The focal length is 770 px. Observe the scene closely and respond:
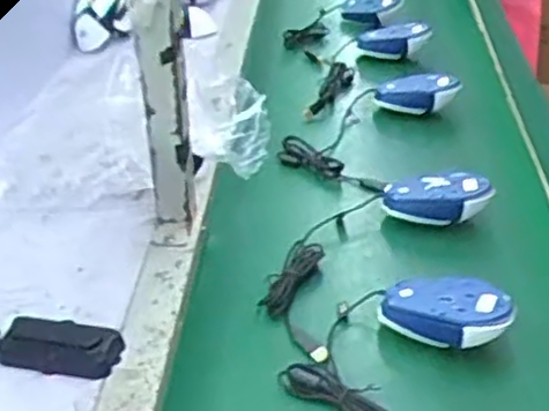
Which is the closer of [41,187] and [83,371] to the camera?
[83,371]

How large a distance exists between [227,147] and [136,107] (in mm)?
128

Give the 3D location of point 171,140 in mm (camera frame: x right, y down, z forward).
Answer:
(-104, -66, 780)

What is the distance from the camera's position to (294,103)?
1.04 meters

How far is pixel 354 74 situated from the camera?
3.709ft

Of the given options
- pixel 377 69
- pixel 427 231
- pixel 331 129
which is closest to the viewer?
pixel 427 231

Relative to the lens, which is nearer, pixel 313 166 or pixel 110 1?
pixel 313 166

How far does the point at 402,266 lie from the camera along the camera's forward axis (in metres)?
0.80

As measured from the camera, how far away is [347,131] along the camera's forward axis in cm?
104.3

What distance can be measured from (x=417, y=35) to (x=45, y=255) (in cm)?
67.2

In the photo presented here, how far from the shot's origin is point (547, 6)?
2.27 metres

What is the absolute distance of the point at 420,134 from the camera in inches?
41.60

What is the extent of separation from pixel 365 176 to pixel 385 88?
20.3 centimetres

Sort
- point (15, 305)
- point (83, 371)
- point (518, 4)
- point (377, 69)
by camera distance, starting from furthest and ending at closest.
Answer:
point (518, 4) > point (377, 69) > point (15, 305) > point (83, 371)

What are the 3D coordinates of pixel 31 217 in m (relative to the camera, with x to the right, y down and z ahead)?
(-0.262, 0.013, 0.841)

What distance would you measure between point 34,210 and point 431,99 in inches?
20.76

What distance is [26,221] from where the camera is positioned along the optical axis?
2.746 feet

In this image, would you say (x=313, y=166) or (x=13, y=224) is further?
(x=313, y=166)

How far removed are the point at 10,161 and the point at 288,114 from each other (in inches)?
13.85

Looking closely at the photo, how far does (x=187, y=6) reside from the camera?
1.25 metres

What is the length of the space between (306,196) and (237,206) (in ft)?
0.27

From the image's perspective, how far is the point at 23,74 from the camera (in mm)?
1231

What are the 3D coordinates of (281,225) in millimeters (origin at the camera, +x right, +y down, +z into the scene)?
(8, 23, 879)
